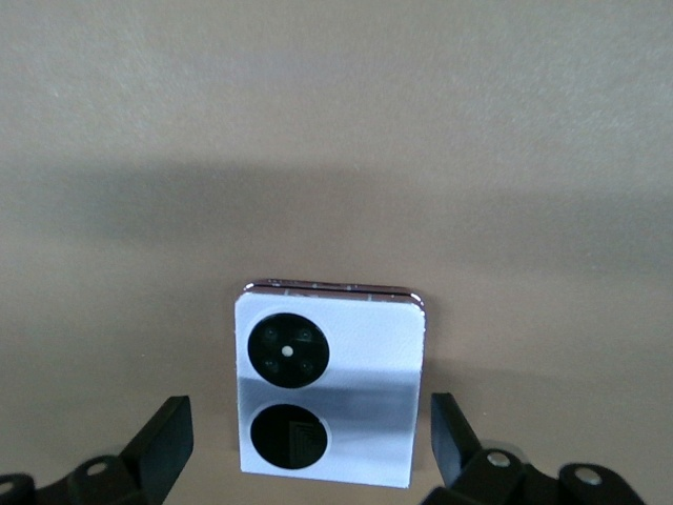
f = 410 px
Operator: what's the real distance the lavender phone seen at (331, 379) to point (507, 422)
(Unit: cm)
Robot: 7.9
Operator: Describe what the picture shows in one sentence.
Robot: A folded, pale flip-style phone with two round black circles on its cover lies on a plain beige-grey surface, between two black gripper fingers at the bottom of the view.
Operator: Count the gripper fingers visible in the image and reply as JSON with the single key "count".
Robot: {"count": 2}
